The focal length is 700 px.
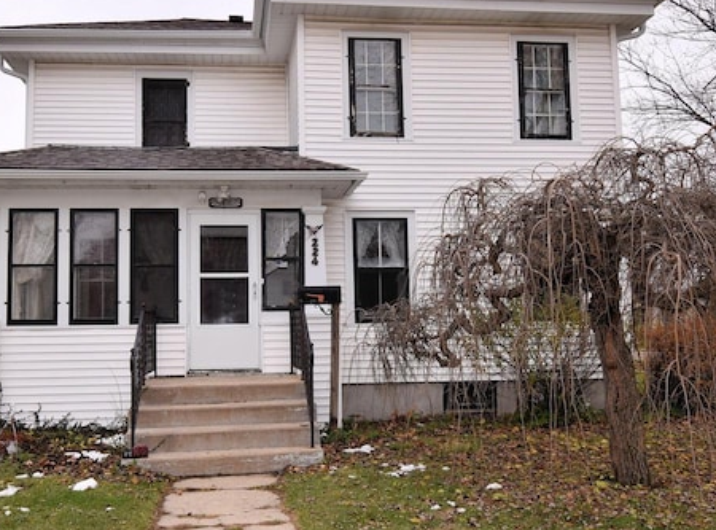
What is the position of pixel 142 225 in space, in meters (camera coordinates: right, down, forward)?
(-2.96, -0.55, 9.69)

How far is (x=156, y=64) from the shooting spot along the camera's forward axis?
1169 cm

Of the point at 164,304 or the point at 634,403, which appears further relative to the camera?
the point at 164,304

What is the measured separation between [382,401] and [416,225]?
268cm

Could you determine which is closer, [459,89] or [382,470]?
[382,470]

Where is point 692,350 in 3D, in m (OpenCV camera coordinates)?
(2.24, 0.58, 4.69)

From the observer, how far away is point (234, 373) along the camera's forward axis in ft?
31.5

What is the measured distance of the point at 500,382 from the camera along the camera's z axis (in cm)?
1078

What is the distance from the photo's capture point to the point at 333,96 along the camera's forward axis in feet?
34.7

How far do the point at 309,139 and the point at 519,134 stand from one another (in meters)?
3.28

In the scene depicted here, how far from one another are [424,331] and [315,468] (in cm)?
189

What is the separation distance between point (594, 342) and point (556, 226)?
164 cm

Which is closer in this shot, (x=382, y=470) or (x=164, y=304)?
(x=382, y=470)

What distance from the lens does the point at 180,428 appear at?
26.4 feet

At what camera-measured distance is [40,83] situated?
11494 mm

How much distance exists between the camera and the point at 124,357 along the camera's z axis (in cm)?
940

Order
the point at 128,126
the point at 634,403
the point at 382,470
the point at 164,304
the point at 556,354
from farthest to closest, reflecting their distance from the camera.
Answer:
the point at 128,126 → the point at 164,304 → the point at 382,470 → the point at 634,403 → the point at 556,354

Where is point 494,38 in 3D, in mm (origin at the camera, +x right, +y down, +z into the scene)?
(2115, -3510, 10978)

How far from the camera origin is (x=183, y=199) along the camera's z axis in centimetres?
971

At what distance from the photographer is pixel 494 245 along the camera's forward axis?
17.9 ft

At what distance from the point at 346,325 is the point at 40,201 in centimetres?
454

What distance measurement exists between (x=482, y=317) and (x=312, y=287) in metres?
3.79

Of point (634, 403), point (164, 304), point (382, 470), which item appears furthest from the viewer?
point (164, 304)
